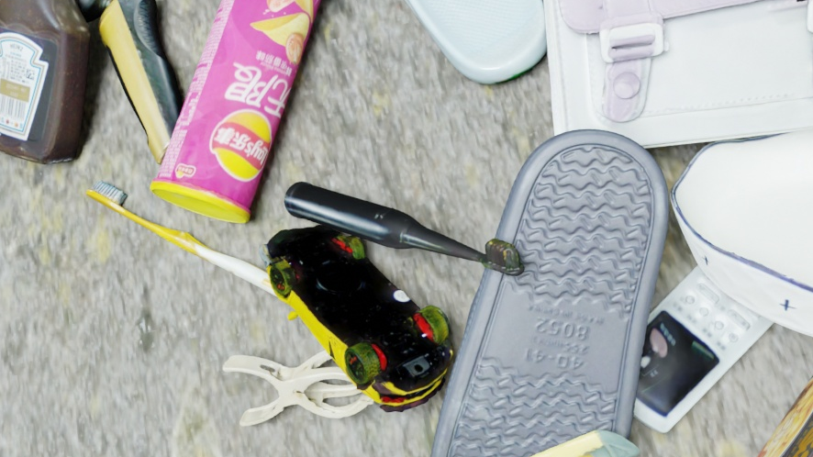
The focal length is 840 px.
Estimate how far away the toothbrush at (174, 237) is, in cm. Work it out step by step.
Opposite edges: (92, 188), (273, 289)
Actual span across the view ≈ 15.1 cm
Apparent span = √((273 - 92)² + (289 - 188)²) = 207 px
Depth = focal length · actual span / apparent span = 840 · 15.1 / 207 = 61.3 cm
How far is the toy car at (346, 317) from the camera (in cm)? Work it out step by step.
Opposite edges: (272, 237), (441, 386)
Actual span across the view ≈ 14.7 cm
Apparent span = √((441 - 272)² + (386 - 237)²) = 225 px
Depth = focal length · actual span / apparent span = 840 · 14.7 / 225 = 54.9 cm
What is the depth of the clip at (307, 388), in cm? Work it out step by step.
Opposite edges: (242, 414), (374, 402)
Actual span across the view ≈ 8.7 cm
Apparent span = √((374 - 242)² + (414 - 402)²) = 133 px
Depth = focal length · actual span / apparent span = 840 · 8.7 / 133 = 54.9 cm
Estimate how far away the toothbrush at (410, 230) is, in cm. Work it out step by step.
Opposite edges: (284, 196), (523, 267)
Actual span across the view ≈ 15.5 cm
Apparent span = √((523 - 284)² + (267 - 196)²) = 249 px
Depth = focal length · actual span / apparent span = 840 · 15.5 / 249 = 52.3 cm
